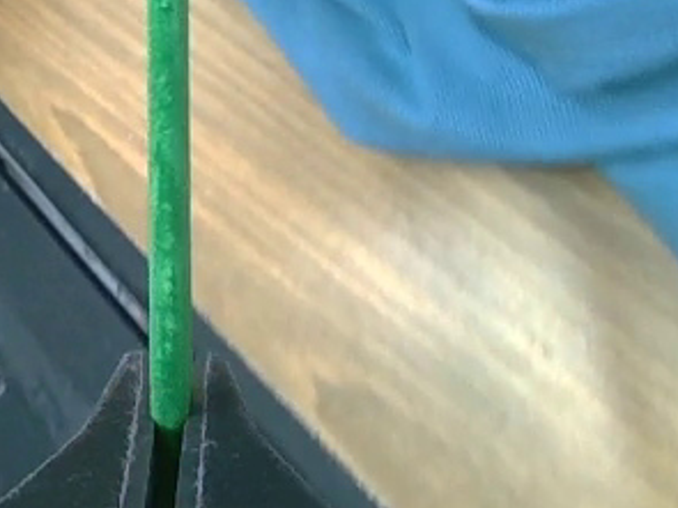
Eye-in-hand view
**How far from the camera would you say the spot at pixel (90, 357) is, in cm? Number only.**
38.2

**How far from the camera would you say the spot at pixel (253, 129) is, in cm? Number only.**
33.6

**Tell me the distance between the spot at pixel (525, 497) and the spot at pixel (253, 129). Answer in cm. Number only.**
15.9

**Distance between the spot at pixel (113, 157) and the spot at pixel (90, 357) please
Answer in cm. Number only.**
8.7

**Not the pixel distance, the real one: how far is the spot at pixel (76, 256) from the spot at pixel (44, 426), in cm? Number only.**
7.8

